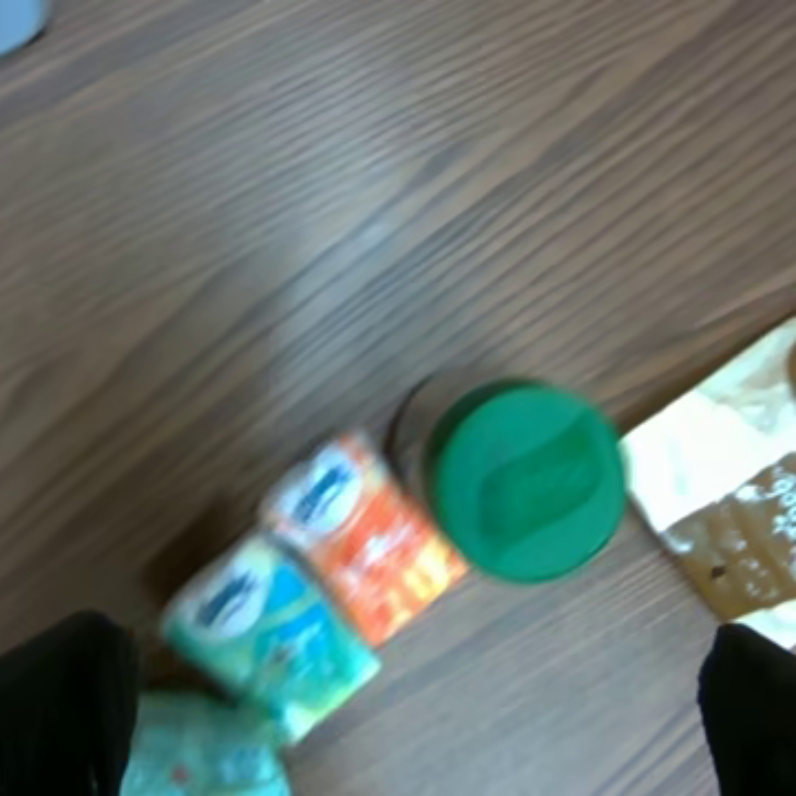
Is the snack bag at pixel <339, 509> less than 10 cm away from the gripper tips or not?
no
how far do I still have to push forward to be even with the teal packet at pixel <257, 626>
about 14 cm
How far left/right must the TCP travel to sit in line with the teal packet at pixel <257, 626>?
6 cm to the left
